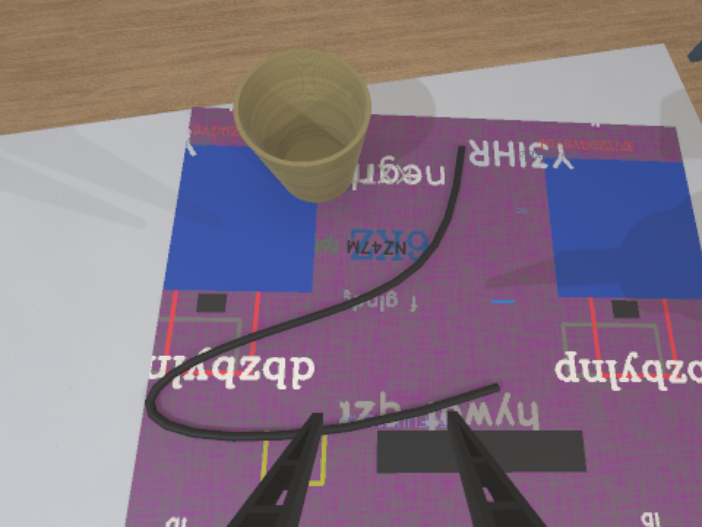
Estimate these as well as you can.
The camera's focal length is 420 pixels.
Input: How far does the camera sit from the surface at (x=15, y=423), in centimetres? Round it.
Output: 30 centimetres
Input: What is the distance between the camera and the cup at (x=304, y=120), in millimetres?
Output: 325 millimetres
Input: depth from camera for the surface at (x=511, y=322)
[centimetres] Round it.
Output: 30 centimetres
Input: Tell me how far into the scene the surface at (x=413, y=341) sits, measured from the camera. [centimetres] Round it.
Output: 30 centimetres
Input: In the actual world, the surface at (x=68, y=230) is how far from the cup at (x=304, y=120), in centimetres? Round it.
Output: 19 centimetres
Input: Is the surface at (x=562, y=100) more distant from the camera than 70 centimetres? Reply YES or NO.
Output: NO
